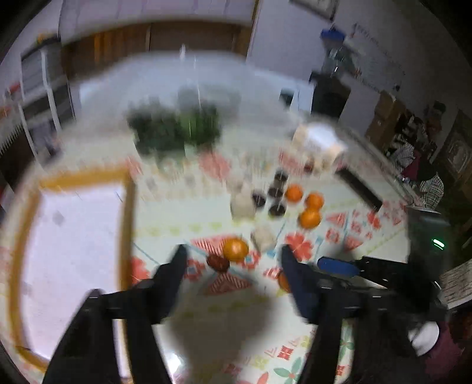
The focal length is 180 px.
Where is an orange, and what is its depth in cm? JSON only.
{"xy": [310, 218], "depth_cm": 27.3}
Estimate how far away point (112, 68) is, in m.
0.889
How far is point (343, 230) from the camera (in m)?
0.305
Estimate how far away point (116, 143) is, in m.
0.364
